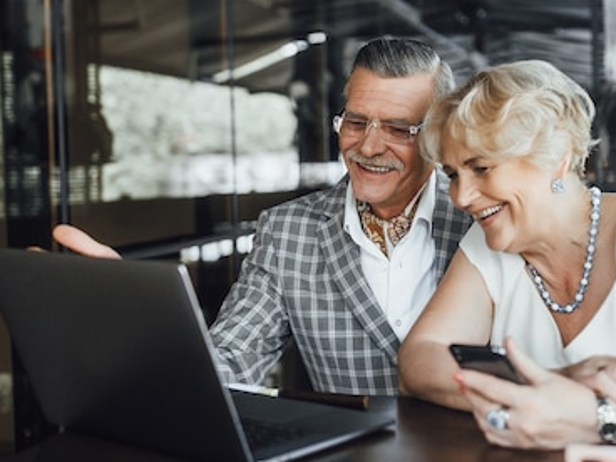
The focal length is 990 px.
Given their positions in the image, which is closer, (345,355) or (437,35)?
(345,355)

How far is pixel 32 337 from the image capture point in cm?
149

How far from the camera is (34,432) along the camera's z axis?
3553mm

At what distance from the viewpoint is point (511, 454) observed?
1.37 m

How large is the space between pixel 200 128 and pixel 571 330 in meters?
3.22

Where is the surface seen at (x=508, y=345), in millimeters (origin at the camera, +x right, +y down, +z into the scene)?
(280, 161, 1378)

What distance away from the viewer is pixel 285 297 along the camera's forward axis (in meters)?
2.37

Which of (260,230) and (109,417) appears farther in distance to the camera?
(260,230)

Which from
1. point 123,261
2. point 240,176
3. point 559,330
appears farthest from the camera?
point 240,176

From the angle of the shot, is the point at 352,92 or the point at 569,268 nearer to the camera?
the point at 569,268

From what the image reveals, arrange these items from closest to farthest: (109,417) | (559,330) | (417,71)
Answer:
(109,417)
(559,330)
(417,71)

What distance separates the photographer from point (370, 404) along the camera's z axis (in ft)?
5.58

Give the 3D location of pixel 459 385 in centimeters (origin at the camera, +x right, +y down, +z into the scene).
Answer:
(23, 24, 153)

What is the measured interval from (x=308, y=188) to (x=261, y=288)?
14.1 feet

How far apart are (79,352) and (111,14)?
2.85m

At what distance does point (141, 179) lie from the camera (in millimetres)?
4242

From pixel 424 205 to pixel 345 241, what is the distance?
0.69 feet

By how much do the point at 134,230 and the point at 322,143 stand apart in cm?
293

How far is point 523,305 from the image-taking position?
1.95 m

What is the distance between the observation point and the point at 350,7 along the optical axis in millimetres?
7410

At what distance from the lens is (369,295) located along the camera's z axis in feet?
7.50

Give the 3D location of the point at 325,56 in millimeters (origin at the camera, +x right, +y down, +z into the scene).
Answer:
(123, -1226, 6927)

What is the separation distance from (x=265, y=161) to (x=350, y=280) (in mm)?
3594
